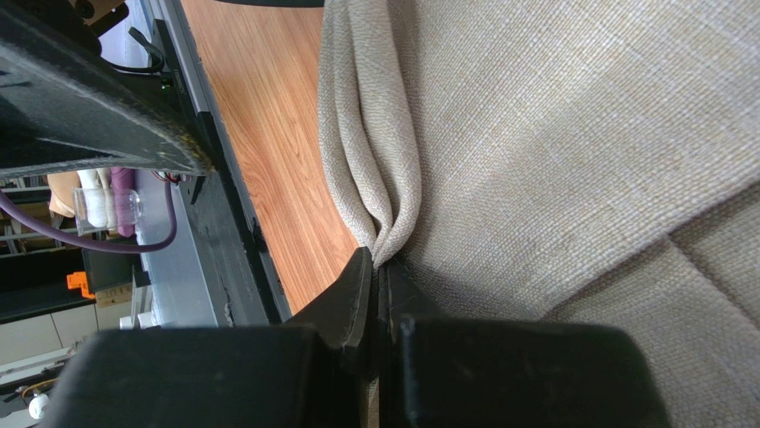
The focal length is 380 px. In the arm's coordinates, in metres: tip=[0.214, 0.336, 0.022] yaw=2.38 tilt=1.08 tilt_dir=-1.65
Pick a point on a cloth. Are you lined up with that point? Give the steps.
Cloth: pixel (539, 125)
Spot straight below the gripper: (381, 255)
Offset right in the picture ≈ 0.063 m
Offset up in the picture ≈ 0.045 m
Picture right, in the arm's axes = (cos(yaw), sin(yaw)) = (cos(2.38), sin(2.38)) = (-0.724, 0.690)
Picture up, in the arm's axes = (-sin(yaw), cos(yaw)) = (-0.690, -0.724)
Move = offset right · picture right + offset up · picture up = 0.063 · (-0.724, 0.690) + 0.045 · (-0.690, -0.724) = (-0.077, 0.011) m
Goal = tip + move = (0.214, 0.336) + (-0.077, 0.011) = (0.137, 0.347) m
Distance to move = √((-0.077)² + 0.011²) = 0.078 m
Lined up (within 0.02 m)? 0.078 ≥ 0.02, so no
